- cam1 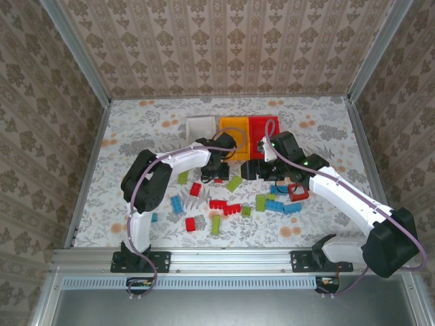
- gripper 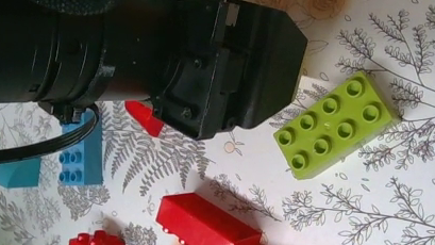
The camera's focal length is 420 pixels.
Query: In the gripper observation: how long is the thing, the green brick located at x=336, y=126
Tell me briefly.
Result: End to end, the green brick located at x=336, y=126 spans about 6.3 cm.
